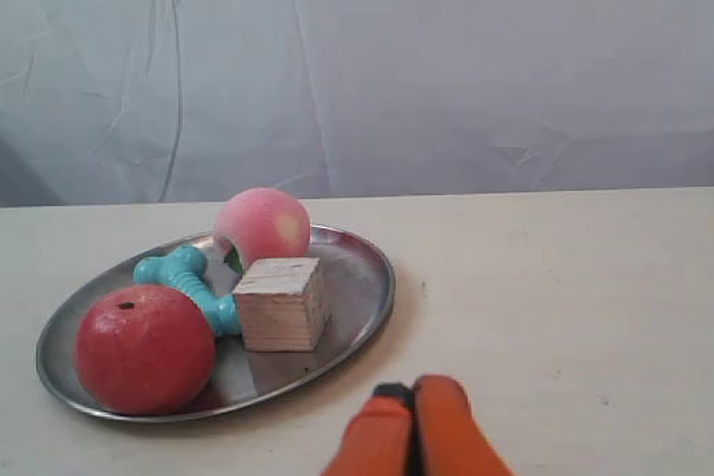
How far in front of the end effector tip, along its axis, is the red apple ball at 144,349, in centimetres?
26.6 centimetres
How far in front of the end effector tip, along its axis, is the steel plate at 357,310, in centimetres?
38.0 centimetres
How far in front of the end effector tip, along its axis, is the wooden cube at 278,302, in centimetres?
33.0 centimetres
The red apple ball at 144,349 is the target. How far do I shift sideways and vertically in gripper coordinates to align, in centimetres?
left: 16.1 centimetres, then down: 12.8 centimetres
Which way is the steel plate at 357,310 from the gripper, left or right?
left
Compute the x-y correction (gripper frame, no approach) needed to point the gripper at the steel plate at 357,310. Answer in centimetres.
left: 4.2 centimetres, then down: 15.8 centimetres
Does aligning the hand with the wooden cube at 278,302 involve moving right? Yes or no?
no
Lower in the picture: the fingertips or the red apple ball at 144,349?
the fingertips
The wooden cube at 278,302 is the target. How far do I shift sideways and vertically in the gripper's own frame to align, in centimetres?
left: 9.2 centimetres, then down: 12.7 centimetres
